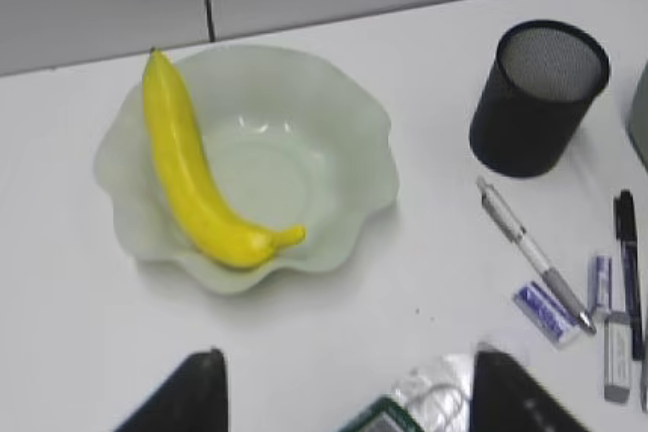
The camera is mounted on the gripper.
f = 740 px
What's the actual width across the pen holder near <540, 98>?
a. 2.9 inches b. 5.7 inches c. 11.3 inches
a
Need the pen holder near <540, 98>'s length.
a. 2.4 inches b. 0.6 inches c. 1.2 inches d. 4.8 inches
d
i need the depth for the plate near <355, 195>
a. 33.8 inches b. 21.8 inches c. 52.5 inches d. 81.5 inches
b
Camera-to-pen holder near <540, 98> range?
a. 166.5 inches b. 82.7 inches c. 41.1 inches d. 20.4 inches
d
